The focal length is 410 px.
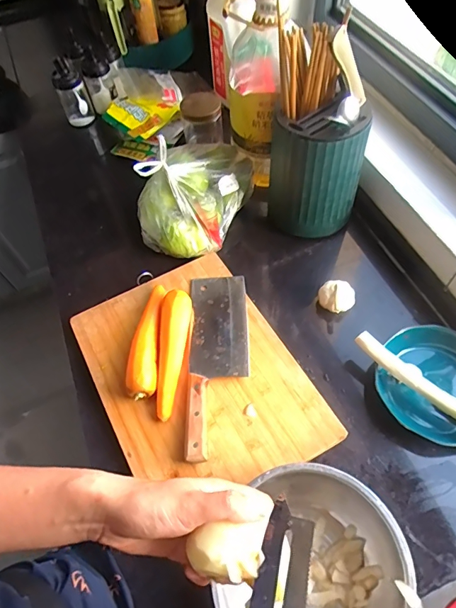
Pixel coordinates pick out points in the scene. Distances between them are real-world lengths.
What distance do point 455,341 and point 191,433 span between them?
39.5 centimetres

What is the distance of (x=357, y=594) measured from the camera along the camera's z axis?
0.47 m

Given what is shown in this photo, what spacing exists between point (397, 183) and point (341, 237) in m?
0.14

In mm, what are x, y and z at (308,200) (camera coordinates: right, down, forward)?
(133, -171, 677)

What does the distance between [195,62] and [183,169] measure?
2.350 ft

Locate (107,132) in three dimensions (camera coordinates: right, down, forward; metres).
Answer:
(-0.292, -0.416, 0.997)

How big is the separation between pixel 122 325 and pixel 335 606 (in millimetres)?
462

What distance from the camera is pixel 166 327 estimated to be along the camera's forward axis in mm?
617

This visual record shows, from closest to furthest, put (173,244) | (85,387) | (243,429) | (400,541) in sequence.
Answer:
(400,541) → (243,429) → (85,387) → (173,244)

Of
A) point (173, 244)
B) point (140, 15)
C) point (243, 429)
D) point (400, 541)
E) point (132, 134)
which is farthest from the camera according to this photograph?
point (140, 15)

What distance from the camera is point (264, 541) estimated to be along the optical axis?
27.3cm

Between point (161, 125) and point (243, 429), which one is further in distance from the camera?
point (161, 125)

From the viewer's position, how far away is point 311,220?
707mm

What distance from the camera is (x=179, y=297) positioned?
0.63 m

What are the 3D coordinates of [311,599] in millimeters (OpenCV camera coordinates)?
(96, 340, 472)

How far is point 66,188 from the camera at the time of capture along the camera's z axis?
1.01 metres

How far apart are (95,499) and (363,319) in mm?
503

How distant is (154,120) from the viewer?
0.88m

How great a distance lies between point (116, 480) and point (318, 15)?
3.381 feet

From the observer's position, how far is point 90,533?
296 mm

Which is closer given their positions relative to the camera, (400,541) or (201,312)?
(400,541)

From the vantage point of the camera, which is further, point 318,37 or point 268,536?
point 318,37

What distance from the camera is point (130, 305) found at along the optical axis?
672mm
